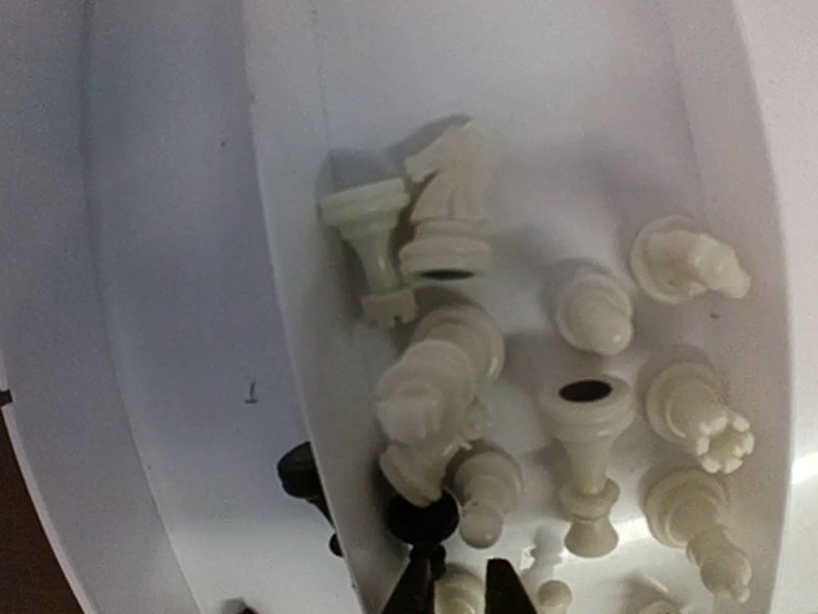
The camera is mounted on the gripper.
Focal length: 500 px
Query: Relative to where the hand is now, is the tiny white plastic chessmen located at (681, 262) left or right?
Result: Right
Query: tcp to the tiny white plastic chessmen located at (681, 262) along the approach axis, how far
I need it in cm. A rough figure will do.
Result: 1 cm
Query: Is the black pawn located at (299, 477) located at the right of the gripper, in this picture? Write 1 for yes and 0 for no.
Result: 0
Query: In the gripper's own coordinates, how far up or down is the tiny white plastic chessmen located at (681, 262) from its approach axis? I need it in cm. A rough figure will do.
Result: Up by 6 cm
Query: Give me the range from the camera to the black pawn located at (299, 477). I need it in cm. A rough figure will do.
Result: 10 cm
